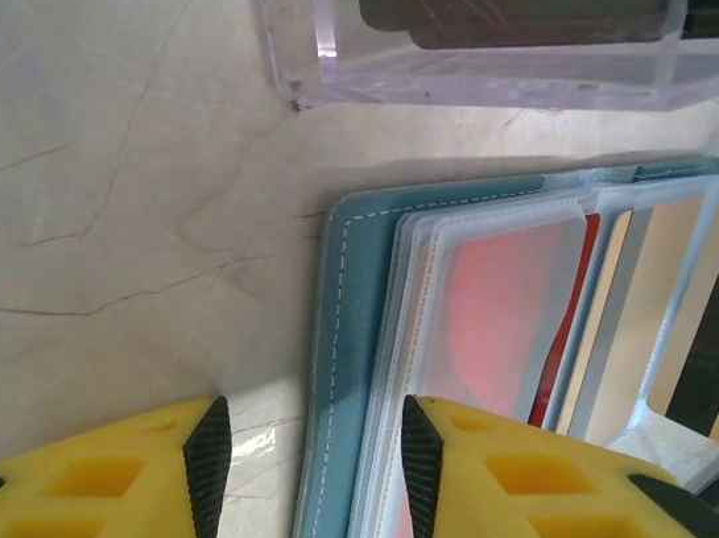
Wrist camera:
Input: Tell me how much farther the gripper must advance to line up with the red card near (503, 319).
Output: around 2.4 centimetres
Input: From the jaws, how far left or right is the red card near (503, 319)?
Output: right by 4.1 centimetres
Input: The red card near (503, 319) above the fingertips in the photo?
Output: yes
